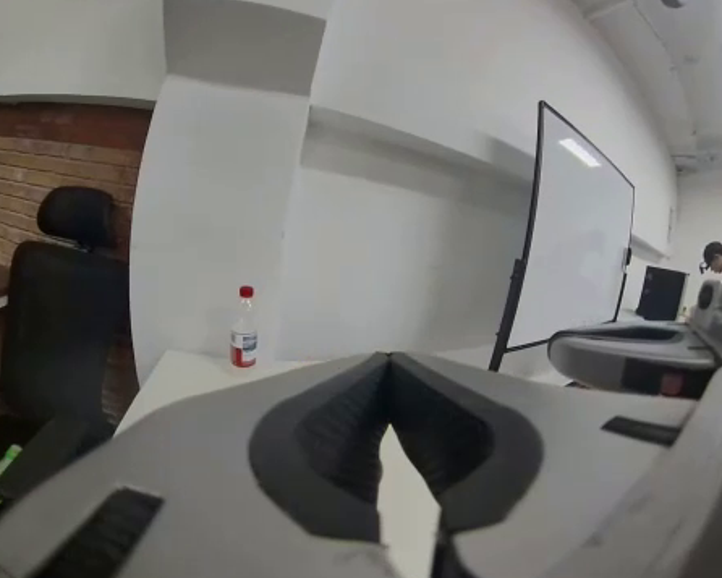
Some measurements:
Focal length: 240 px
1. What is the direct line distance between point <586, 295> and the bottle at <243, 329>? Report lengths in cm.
133.4
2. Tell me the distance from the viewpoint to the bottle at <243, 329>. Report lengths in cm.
52.1
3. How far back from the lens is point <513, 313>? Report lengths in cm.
70.1
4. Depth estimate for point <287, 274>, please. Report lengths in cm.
76.8
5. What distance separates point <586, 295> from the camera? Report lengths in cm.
88.5
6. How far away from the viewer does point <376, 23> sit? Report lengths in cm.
45.8
